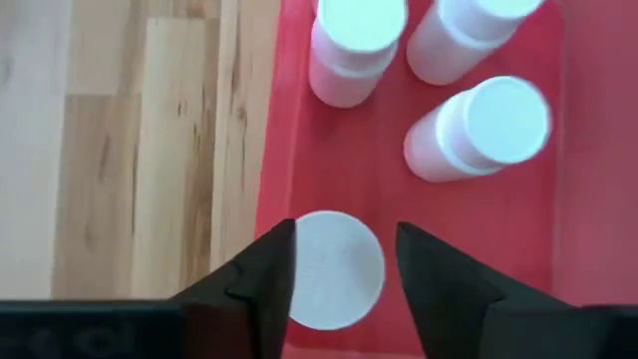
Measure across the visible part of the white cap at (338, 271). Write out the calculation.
Real size ≈ 4.4 cm
Edges: (335, 329), (343, 213)
Size in the image = √((343 - 335)² + (329 - 213)²) = 116 px
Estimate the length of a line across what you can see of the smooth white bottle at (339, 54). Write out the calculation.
Real size ≈ 3.9 cm
Edges: (310, 54), (395, 54)
Size in the image = 395 - 310 = 85 px
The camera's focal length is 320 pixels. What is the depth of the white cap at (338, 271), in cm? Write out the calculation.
Distance = focal length · real size / size in the image = 320 · 4.4 / 116 = 12.1 cm
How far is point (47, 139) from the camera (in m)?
0.18
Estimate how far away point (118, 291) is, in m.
0.18
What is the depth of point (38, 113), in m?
0.19
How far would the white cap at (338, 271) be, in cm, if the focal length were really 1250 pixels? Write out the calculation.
Distance = focal length · real size / size in the image = 1250 · 4.4 / 116 = 47.4 cm
